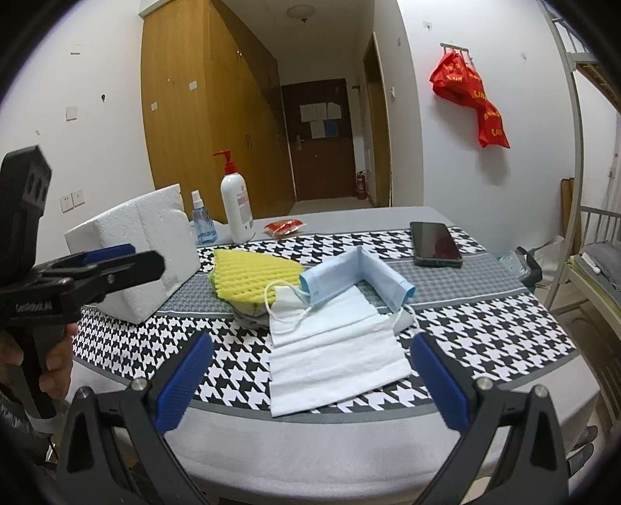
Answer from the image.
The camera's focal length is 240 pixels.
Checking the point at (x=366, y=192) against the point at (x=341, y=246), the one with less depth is the point at (x=341, y=246).
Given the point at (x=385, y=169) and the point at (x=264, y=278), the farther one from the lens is the point at (x=385, y=169).
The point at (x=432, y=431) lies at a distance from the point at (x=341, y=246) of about thirty-three centimetres.
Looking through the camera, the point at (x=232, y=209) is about forty-six centimetres away.
